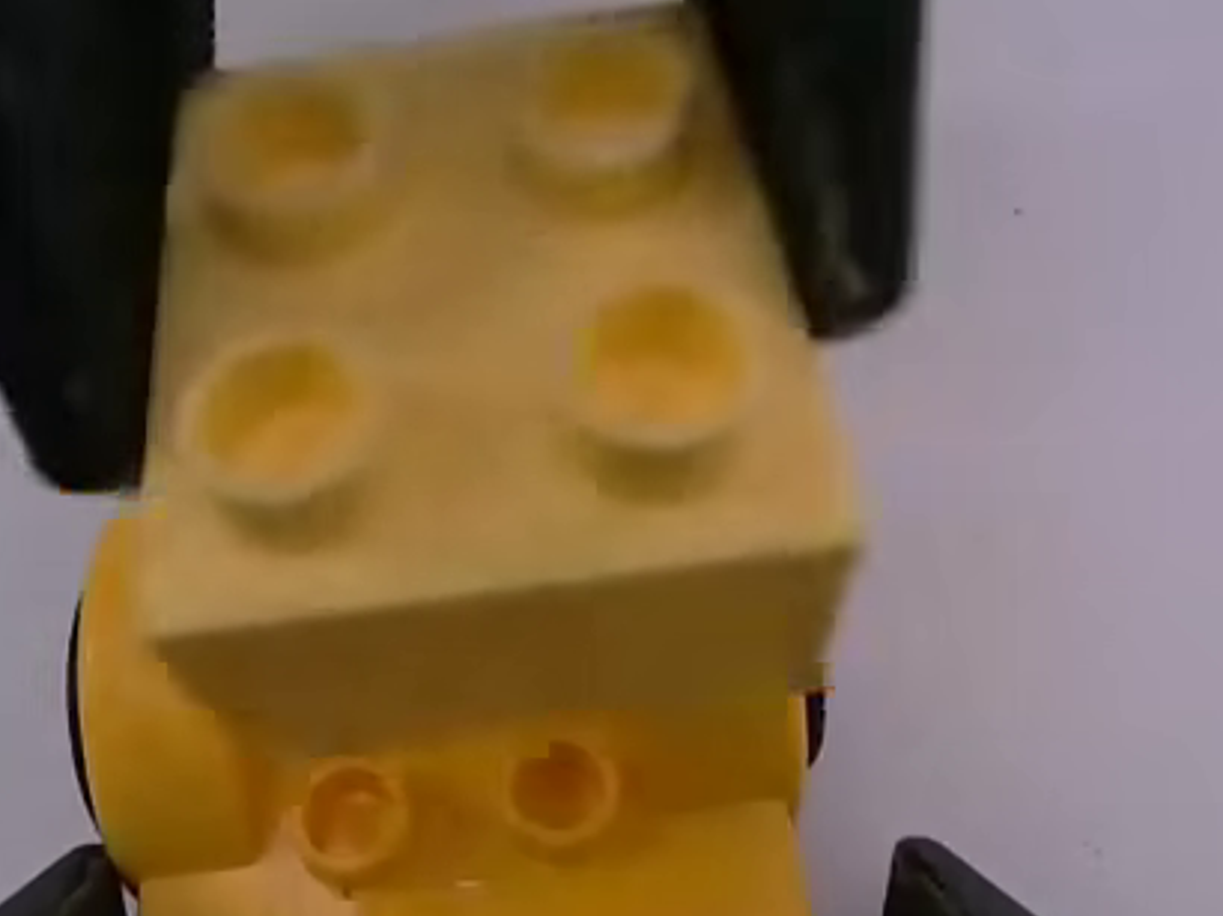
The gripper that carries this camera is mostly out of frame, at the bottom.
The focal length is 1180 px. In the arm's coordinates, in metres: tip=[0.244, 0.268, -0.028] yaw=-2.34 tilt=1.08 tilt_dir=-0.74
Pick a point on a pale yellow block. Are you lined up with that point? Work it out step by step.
Pale yellow block: at (499, 463)
Going straight down, the gripper lands at: (513, 914)
Gap right in the image ≈ 0.002 m
Gap up in the image ≈ 0.005 m
Image right, in the arm's axes = (cos(yaw), sin(yaw)) = (cos(-2.34), sin(-2.34)) = (-0.696, -0.718)
Image up, in the arm's axes = (-sin(yaw), cos(yaw)) = (0.718, -0.696)
Move = gap right × image right + gap up × image up = 0.002 × (-0.696, -0.718) + 0.005 × (0.718, -0.696) = (0.002, -0.005) m
Goal = tip + move = (0.244, 0.268) + (0.002, -0.005) = (0.246, 0.263) m
Length of the move = √(0.002² + (-0.005)²) = 0.005 m
Lined up (within 0.02 m)? 0.005 < 0.02, so yes
